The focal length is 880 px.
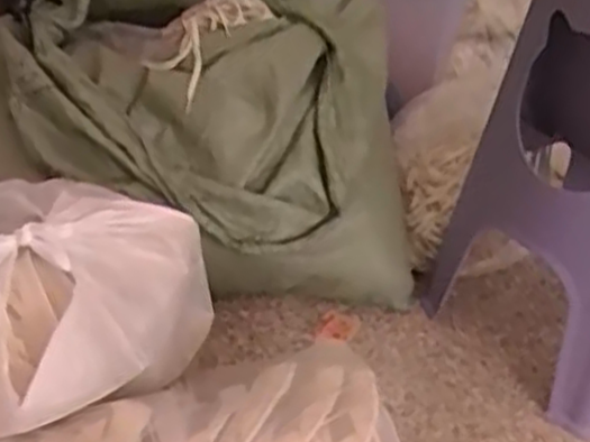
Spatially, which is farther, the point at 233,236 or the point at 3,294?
the point at 233,236

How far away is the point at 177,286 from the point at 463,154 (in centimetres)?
59.8

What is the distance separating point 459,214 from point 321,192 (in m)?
0.20

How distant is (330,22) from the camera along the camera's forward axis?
1.22 m

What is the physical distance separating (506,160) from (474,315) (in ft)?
0.94

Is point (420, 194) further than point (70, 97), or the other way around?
point (420, 194)

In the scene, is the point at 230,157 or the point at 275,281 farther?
the point at 275,281

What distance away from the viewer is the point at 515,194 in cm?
111.9

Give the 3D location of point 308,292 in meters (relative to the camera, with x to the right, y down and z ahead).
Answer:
(0.020, 0.105, 1.291)

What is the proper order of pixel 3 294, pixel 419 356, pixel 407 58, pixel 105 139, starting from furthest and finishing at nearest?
pixel 407 58, pixel 419 356, pixel 105 139, pixel 3 294

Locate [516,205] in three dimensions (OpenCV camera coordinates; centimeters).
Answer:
(28.6, -2.0, 112.0)

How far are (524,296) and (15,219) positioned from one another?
79.2 cm

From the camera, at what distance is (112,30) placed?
121.9 cm

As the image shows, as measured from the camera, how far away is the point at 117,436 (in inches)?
31.84

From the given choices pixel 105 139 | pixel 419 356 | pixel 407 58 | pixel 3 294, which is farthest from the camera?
pixel 407 58

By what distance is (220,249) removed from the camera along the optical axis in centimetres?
111.2

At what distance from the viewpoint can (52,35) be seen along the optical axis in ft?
3.92

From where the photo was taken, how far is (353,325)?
1269mm

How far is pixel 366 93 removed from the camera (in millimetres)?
1209

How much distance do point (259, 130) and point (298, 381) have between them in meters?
0.37

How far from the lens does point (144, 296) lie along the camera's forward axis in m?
0.86

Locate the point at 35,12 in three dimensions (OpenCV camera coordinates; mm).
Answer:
(-330, -265, 1146)

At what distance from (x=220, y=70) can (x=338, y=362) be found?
438 millimetres
